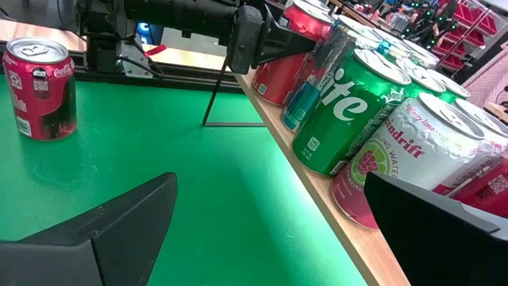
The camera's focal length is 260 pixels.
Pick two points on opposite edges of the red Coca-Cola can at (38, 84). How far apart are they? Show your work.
Actual size ≈ 12.6 cm
Endpoints: (37, 37), (41, 139)
Size in the image = √((41 - 37)² + (139 - 37)²) = 102 px
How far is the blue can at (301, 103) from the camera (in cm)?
32.1
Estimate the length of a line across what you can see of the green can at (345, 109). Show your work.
Actual size ≈ 12.3 cm
Endpoints: (300, 160), (388, 61)
Size in the image = √((388 - 300)² + (160 - 61)²) = 132 px
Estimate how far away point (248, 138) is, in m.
0.52
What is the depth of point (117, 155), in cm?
37.4
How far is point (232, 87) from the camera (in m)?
0.62
